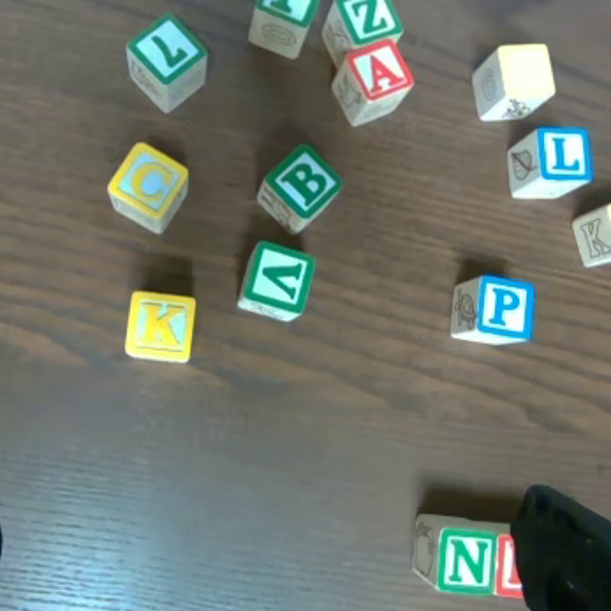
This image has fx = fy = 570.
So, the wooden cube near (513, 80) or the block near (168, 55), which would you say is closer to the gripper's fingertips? the block
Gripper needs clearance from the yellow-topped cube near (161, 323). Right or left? right
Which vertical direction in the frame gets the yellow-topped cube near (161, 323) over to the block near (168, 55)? up
